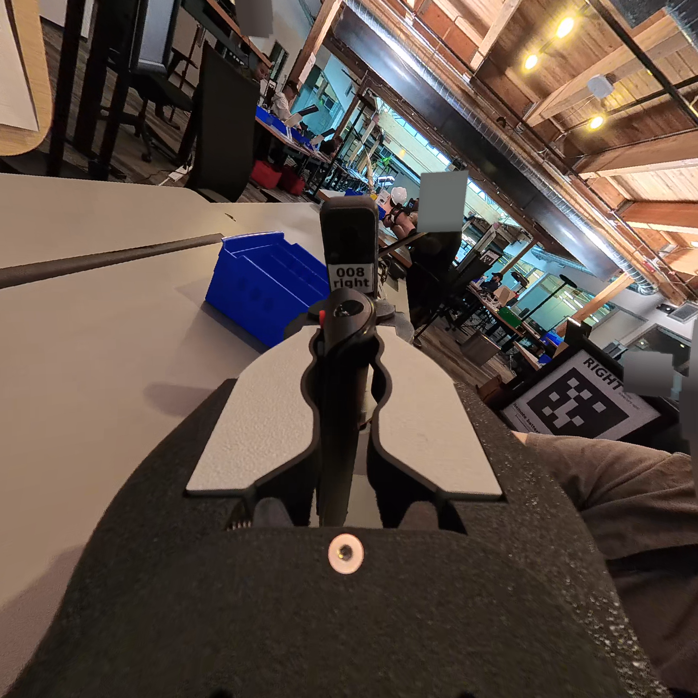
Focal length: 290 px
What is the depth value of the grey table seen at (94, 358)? 0.276m
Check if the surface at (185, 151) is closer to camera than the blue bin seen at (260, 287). nope
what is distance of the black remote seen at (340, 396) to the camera 0.120m
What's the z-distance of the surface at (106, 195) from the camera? 0.483m
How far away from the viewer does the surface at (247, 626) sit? 0.041m
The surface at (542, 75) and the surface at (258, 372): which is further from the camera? the surface at (542, 75)
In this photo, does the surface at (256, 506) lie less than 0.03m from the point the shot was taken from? nope
